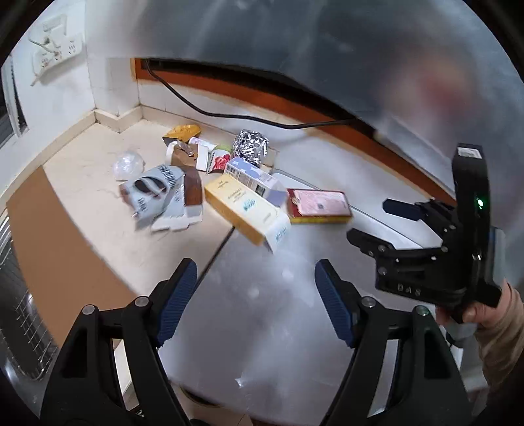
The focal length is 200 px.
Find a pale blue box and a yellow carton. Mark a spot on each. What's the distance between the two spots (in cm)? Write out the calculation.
Pale blue box: at (255, 178), depth ~ 34.3 cm
Yellow carton: at (246, 209), depth ~ 31.4 cm
Offset in the image plane ~ 5.6 cm
Depth offset = 34.3 - 31.4 = 2.9 cm
Distance = sqrt(offset in the image plane**2 + depth offset**2) = sqrt(5.6**2 + 2.9**2) = 6.3 cm
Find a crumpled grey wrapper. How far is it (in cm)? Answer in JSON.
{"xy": [153, 193], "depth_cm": 26.2}
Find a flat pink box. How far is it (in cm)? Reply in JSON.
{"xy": [319, 204], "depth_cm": 36.9}
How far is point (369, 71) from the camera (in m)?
0.185
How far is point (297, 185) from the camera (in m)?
0.429
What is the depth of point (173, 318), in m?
0.079
